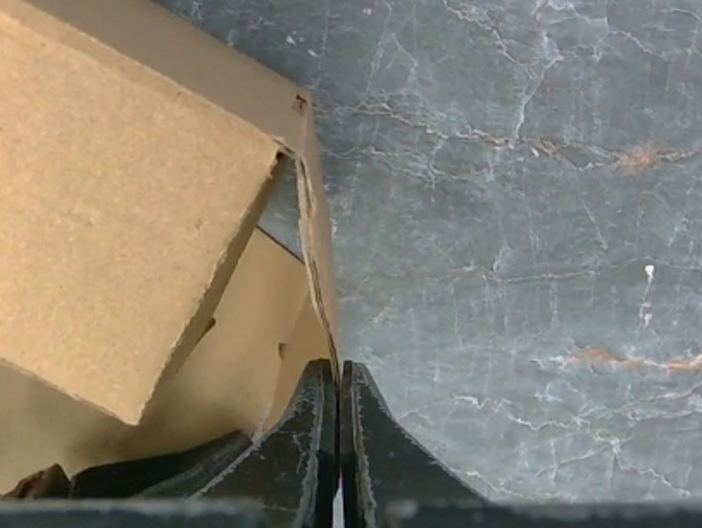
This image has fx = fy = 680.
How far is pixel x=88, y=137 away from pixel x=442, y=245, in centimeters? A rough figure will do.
21 cm
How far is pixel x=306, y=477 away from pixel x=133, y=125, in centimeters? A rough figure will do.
8 cm
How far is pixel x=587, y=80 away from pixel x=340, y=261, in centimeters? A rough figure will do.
14 cm
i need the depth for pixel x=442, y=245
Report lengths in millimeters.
317 mm
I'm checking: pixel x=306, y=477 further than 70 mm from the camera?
yes
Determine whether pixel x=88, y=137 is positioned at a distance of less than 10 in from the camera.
yes
